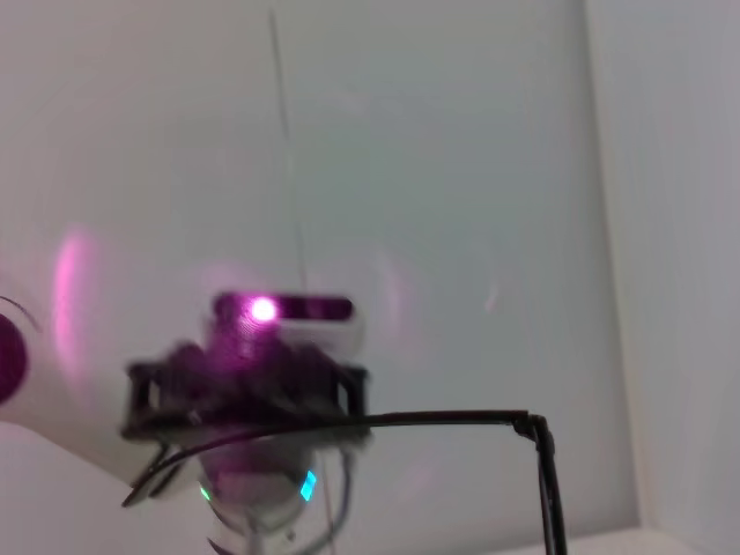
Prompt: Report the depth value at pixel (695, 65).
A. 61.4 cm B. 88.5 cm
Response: A.

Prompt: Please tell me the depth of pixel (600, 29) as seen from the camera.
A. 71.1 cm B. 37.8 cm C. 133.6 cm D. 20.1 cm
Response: A.

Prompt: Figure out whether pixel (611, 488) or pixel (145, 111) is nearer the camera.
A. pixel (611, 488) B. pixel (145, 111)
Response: B.

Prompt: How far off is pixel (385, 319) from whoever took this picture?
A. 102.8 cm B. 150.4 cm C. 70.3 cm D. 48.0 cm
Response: C.

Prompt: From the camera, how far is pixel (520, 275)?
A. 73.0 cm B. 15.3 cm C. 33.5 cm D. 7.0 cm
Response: A.

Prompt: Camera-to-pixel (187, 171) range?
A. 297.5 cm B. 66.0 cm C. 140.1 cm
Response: B.

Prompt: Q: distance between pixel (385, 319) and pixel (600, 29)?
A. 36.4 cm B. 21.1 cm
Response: A.

